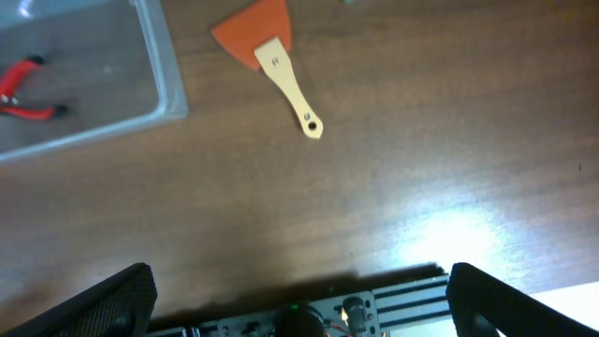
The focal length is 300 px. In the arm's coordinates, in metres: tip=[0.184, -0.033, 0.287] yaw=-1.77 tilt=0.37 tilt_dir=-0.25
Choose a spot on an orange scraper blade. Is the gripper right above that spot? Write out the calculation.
Orange scraper blade: at (260, 23)
Going straight down, the gripper lands at: (293, 181)
Error right in the image ~ -0.040 m
Error up in the image ~ 0.195 m
Image right, in the arm's axes = (cos(yaw), sin(yaw)) = (cos(-1.77), sin(-1.77)) = (-0.198, -0.980)
Image up, in the arm's axes = (-sin(yaw), cos(yaw)) = (0.980, -0.198)
Move = error right * image right + error up * image up = -0.040 * (-0.198, -0.980) + 0.195 * (0.980, -0.198) = (0.199, 0.001) m
Target = tip + move = (0.184, -0.033) + (0.199, 0.001) = (0.383, -0.032) m
Distance to move = sqrt(0.199**2 + 0.001**2) = 0.199 m
Lined up (within 0.02 m)? 0.199 >= 0.02, so no
